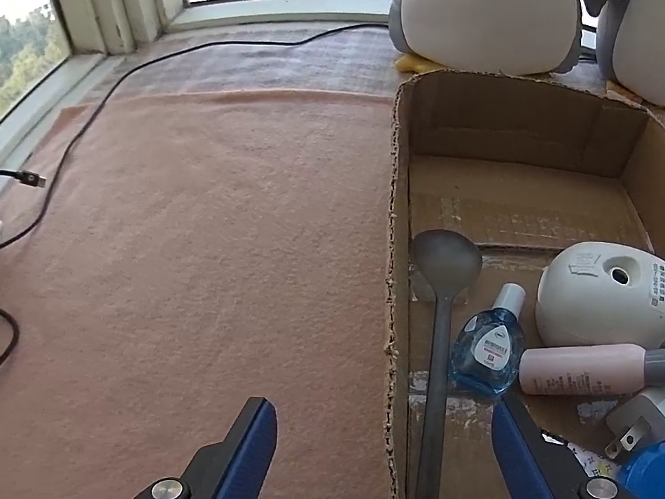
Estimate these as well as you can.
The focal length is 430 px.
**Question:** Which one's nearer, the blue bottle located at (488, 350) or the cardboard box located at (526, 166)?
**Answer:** the blue bottle

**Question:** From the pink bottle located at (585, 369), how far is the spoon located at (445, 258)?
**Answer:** approximately 92 mm

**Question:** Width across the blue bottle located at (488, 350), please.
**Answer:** approximately 28 mm

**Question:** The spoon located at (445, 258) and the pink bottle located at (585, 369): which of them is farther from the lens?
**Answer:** the spoon

